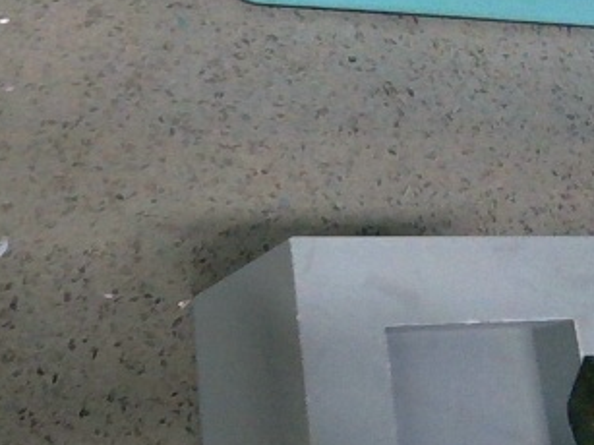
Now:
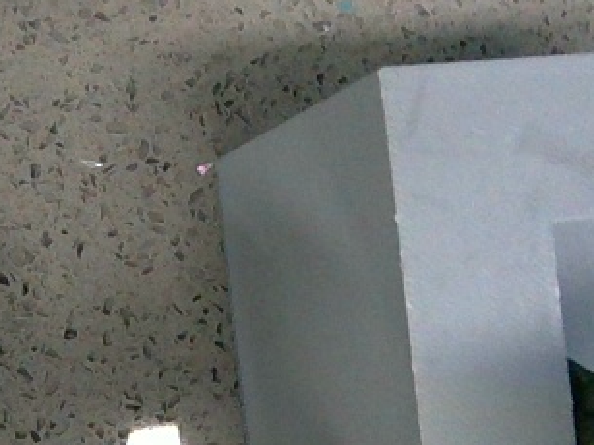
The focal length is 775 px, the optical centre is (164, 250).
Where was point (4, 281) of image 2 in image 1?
[40, 372]
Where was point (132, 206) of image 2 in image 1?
[132, 325]
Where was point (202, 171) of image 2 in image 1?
[182, 305]
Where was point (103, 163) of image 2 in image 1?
[114, 295]
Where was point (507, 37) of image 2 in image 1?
[393, 227]
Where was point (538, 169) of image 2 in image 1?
[377, 296]
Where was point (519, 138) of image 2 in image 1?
[366, 278]
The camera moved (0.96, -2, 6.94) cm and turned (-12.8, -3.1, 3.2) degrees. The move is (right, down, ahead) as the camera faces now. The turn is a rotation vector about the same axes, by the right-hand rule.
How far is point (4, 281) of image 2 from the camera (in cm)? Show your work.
In image 1: (40, 372)
Lens distortion: small
Without the rotation = (40, 372) rotated by (12.8, 3.1, -3.2) degrees = (86, 203)
Parallax in x = 86 - 4 = 82 px
Pixels from centre = 86 - 164 = -78 px
Depth = (focal length * move right - pixels from centre * move ahead) / parallax = (775 * 0.96 - (-78) * 6.94) / 82 = (744 - (-541.32)) / 82 = 1285.32 / 82 = 15.7 cm
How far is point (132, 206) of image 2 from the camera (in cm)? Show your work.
In image 1: (132, 325)
Lens distortion: small
Without the rotation = (132, 325) rotated by (12.8, 3.1, -3.2) degrees = (173, 152)
Parallax in y = 152 - 206 = -54 px
Pixels from centre = 152 - 250 = -98 px
Depth = (focal length * move down - pixels from centre * move ahead) / parallax = (775 * (-2) - (-98) * 6.94) / (-54) = (-1550 - (-680.12)) / (-54) = -869.88 / (-54) = 16.1 cm
